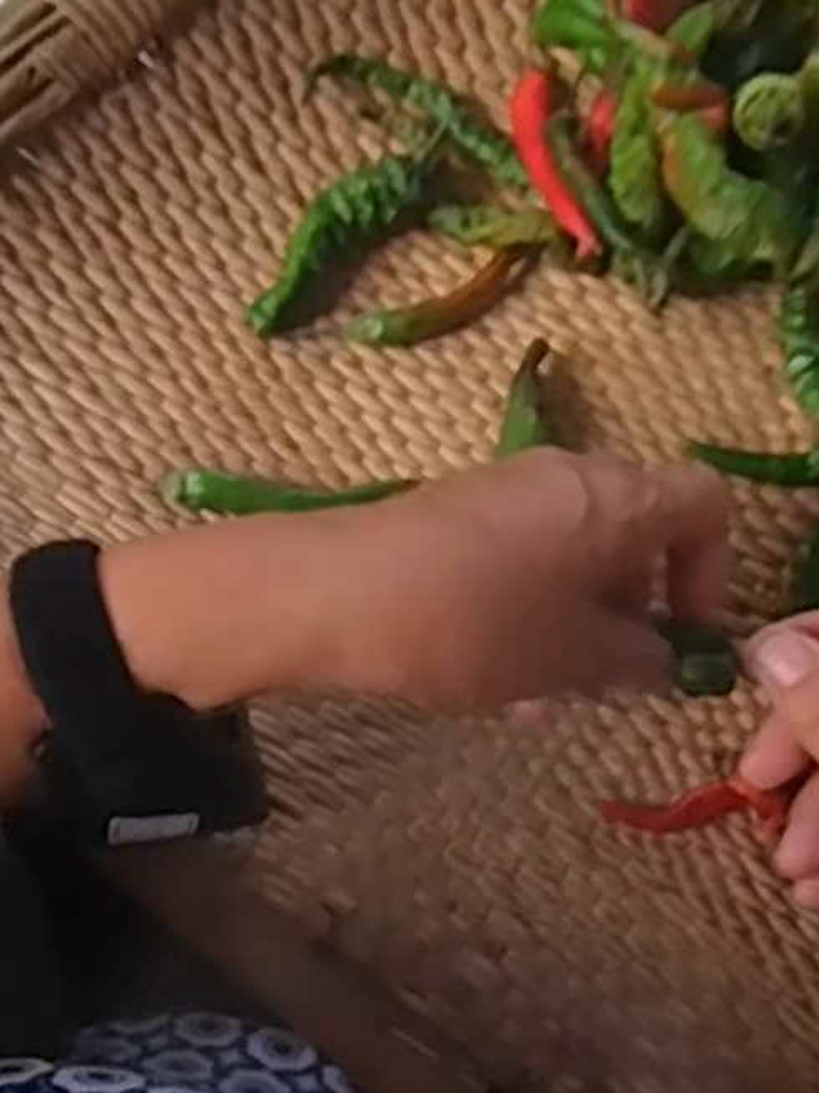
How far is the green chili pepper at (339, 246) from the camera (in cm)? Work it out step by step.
Edge pixels: (248, 321), (426, 155)
Actual span ≈ 8.7 cm
Span in pixels = √((426 − 248)² + (321 − 155)²) = 243 px
Focal length ≈ 1310 px
Depth = focal length × actual span / span in pixels = 1310 × 8.7 / 243 = 46.9 cm
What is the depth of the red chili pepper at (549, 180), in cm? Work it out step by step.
Edge pixels: (526, 69), (586, 263)
Actual span ≈ 7.5 cm
Span in pixels = √((586 − 526)² + (263 − 69)²) = 203 px
Depth = focal length × actual span / span in pixels = 1310 × 7.5 / 203 = 48.4 cm
